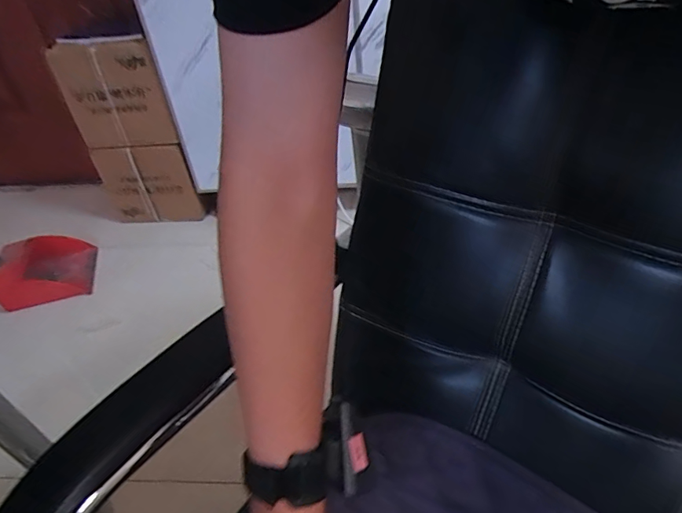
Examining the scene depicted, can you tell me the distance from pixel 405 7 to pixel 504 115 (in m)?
0.137

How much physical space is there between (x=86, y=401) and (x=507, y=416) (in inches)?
51.82

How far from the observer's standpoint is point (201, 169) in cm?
157.3

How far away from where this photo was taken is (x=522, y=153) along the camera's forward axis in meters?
0.392

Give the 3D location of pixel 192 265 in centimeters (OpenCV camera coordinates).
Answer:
(-53.6, 3.3, 165.7)

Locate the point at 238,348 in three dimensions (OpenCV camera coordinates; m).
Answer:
(-0.070, 0.063, 0.311)

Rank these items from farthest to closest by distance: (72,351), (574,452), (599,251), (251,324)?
(72,351) → (574,452) → (599,251) → (251,324)

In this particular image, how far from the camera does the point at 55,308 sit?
140.3cm

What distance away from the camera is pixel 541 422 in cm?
43.5

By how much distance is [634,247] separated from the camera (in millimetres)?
359

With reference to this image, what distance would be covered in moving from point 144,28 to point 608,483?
1404 millimetres

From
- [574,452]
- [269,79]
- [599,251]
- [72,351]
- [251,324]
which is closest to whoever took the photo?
[269,79]

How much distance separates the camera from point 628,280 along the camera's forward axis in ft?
1.213

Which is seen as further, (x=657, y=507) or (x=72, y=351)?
(x=72, y=351)

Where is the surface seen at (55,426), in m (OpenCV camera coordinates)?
(-0.784, 0.467, 1.258)

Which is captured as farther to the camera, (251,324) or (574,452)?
(574,452)

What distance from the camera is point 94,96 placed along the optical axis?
4.687ft

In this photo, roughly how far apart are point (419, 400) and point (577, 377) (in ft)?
0.488

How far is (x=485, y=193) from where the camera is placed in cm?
40.6

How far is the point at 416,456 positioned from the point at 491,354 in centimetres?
12.6

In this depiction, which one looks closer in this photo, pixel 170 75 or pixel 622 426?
pixel 622 426

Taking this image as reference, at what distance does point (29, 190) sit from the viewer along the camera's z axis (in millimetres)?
2039

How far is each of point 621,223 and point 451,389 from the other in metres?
0.220
